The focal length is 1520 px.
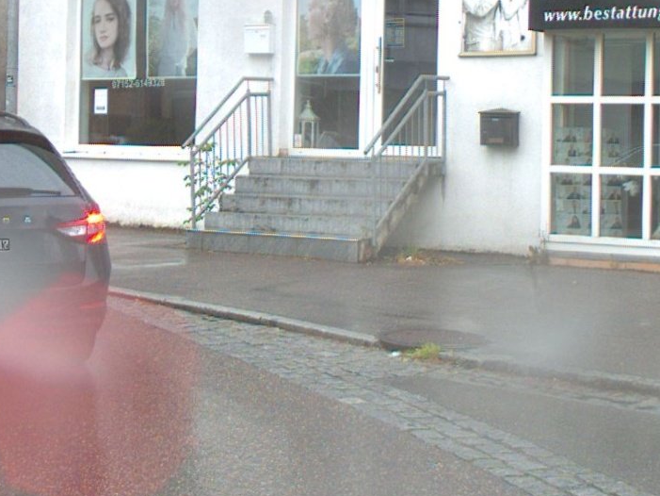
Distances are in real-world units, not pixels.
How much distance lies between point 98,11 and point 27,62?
1.26m

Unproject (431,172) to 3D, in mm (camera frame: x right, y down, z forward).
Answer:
(1063, -761, 16052)

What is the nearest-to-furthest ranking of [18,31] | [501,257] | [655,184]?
1. [655,184]
2. [501,257]
3. [18,31]

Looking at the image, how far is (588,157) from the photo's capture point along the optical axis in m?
15.7

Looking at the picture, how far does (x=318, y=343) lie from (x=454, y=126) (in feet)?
21.2

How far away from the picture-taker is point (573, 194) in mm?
15642

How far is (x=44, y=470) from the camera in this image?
8310 mm

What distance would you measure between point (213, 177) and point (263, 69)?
55.0 inches

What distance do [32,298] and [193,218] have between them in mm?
10228

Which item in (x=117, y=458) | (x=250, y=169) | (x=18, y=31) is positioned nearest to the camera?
(x=117, y=458)

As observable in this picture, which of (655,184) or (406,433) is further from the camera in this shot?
(655,184)

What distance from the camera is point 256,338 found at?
10336mm

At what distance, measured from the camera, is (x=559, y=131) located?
15.4 meters

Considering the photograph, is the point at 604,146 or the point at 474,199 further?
the point at 474,199

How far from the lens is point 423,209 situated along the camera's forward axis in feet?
54.7

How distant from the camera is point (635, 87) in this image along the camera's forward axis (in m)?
17.8

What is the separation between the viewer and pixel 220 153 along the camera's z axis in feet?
59.3

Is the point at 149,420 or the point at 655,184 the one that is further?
the point at 655,184

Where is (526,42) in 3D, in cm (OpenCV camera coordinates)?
(206, -205, 1592)

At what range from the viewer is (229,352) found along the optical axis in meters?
10.0

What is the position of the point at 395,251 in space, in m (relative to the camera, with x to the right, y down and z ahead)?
(0.70, 0.03, 16.28)

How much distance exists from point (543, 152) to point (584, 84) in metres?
0.84

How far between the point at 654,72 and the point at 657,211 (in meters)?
1.30
